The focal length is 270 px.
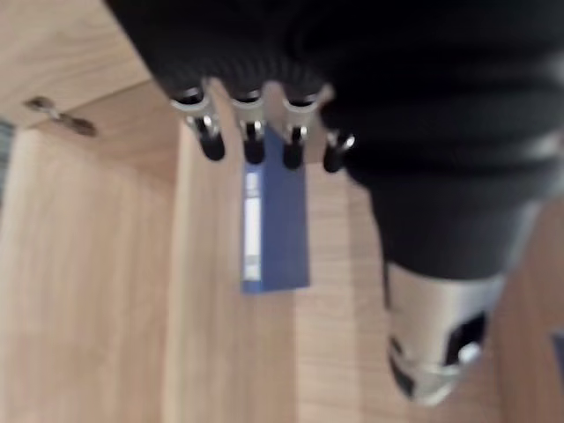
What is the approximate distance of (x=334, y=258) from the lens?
0.528m

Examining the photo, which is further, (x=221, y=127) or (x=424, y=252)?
(x=221, y=127)

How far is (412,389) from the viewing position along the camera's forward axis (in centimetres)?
9.8

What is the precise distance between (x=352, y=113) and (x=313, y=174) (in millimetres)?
512

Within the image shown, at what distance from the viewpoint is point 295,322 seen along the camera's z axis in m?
0.528

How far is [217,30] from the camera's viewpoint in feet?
0.188

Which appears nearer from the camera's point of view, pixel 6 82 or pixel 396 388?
pixel 6 82

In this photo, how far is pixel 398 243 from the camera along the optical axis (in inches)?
2.57

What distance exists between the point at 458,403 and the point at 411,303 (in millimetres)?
476

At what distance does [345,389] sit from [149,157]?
53.5cm

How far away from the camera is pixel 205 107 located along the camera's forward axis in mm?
130

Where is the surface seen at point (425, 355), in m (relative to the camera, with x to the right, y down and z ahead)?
(0.043, 0.042, 0.082)

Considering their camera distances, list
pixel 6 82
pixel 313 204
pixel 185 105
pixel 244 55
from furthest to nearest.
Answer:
pixel 313 204 > pixel 6 82 > pixel 185 105 > pixel 244 55

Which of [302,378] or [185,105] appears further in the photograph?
[302,378]

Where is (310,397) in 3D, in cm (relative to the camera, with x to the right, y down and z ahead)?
(4.2, 32.6, 48.9)

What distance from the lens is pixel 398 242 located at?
0.065 m

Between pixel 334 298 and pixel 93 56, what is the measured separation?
1.650 feet

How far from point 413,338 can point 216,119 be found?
0.139 meters

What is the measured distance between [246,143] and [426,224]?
134mm

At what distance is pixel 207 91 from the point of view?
119 mm

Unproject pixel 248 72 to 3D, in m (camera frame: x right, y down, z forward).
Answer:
(-0.011, -0.040, 0.072)

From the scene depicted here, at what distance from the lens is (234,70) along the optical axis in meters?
0.072

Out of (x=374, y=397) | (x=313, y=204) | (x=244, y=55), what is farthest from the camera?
(x=313, y=204)
